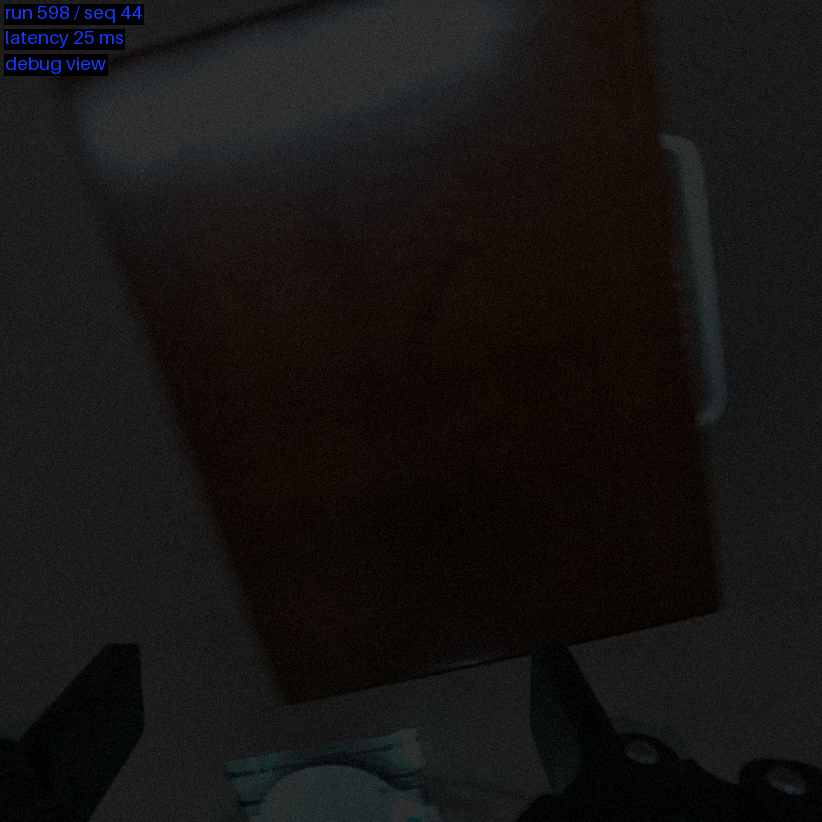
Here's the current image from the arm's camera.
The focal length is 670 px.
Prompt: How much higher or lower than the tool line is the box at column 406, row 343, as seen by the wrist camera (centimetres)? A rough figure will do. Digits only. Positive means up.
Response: 8

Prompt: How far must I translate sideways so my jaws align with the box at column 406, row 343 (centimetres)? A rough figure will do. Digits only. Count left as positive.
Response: -2

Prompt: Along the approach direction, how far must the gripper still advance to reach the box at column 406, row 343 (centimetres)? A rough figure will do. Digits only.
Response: 16

